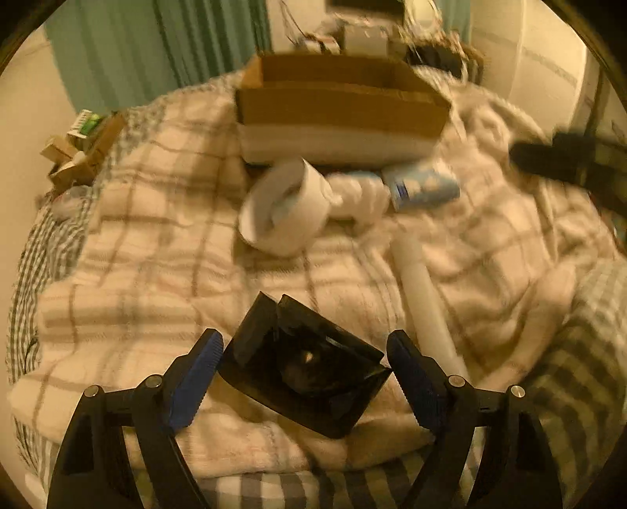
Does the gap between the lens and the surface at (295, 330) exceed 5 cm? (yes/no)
yes

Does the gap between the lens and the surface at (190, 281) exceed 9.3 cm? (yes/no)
yes

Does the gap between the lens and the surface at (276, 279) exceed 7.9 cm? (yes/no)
yes

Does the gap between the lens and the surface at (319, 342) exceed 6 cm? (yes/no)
yes

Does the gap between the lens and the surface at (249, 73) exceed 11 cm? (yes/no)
yes

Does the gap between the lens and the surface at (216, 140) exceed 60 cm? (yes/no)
no

